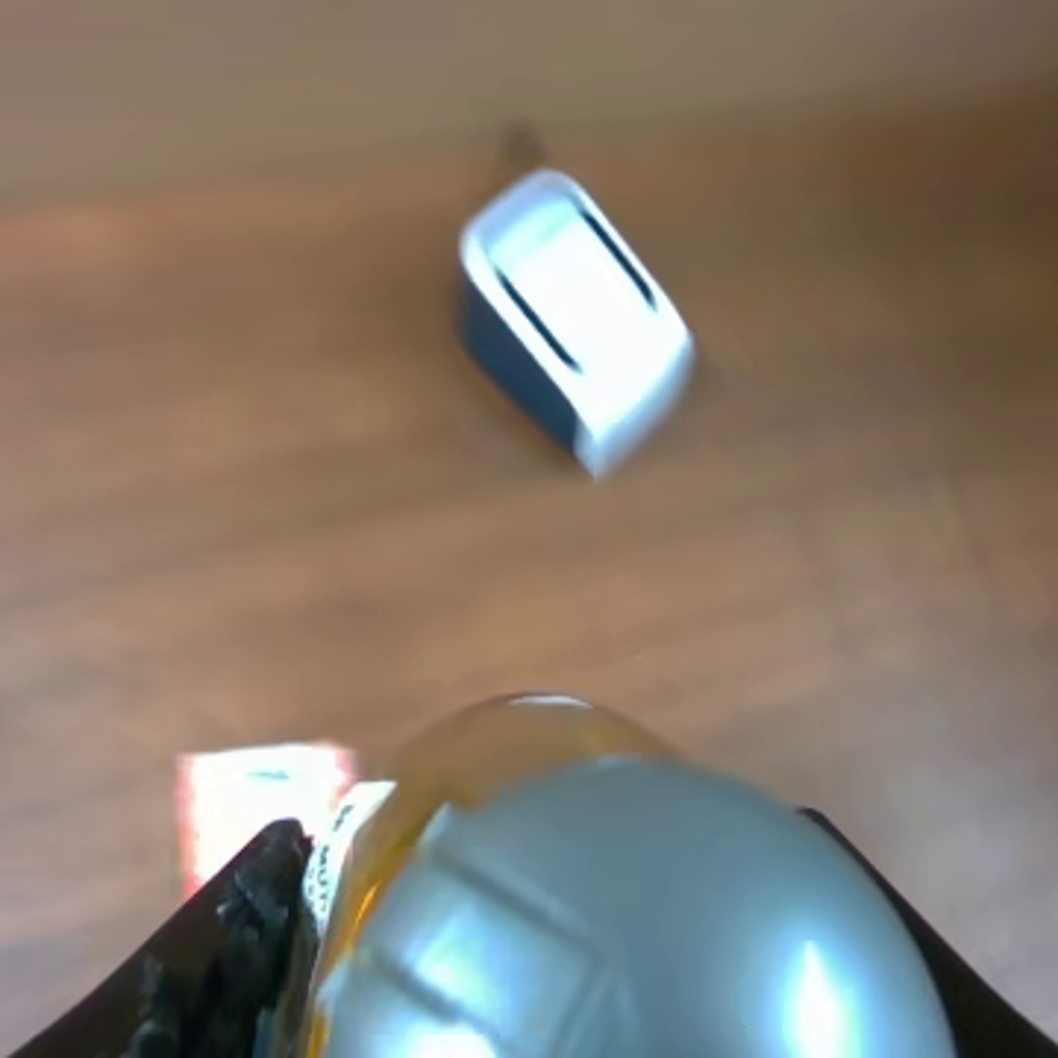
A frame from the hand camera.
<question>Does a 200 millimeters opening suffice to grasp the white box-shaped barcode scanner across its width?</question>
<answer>Yes.</answer>
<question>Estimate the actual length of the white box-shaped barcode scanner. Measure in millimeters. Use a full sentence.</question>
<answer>Judging from the image, the white box-shaped barcode scanner is about 146 millimeters long.</answer>
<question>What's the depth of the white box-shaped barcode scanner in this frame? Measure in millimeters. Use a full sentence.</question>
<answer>The white box-shaped barcode scanner sits 485 millimeters from the camera.</answer>
